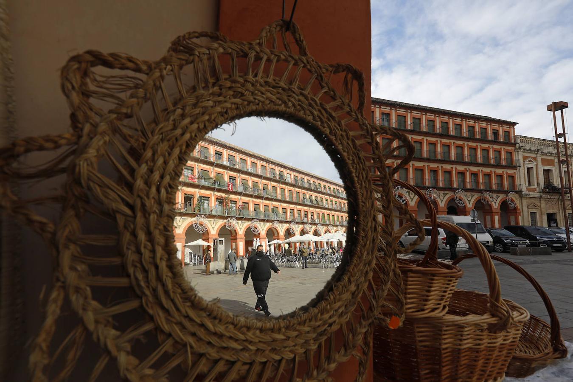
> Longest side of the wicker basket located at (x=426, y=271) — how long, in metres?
0.350 m
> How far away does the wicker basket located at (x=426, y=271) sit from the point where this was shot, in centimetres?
105.2 cm
